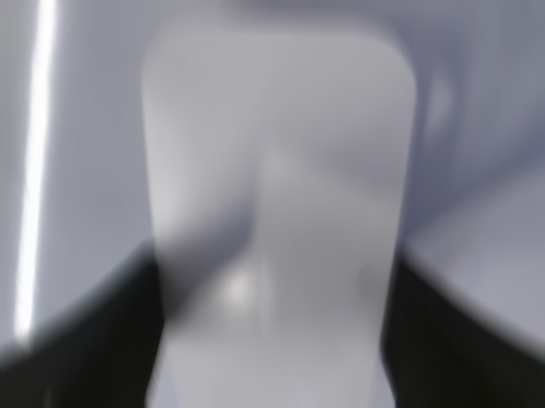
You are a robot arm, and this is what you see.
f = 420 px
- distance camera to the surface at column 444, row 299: 90 mm
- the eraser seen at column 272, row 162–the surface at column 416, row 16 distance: 52 mm
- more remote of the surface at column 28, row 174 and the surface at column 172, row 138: the surface at column 28, row 174
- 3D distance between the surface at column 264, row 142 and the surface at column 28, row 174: 88 mm
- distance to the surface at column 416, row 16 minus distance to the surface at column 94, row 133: -22 mm
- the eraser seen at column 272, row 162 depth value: 95 mm
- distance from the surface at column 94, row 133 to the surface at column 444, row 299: 106 mm
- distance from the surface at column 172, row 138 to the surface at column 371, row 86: 46 mm
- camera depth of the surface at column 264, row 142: 94 mm
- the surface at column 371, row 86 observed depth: 89 mm
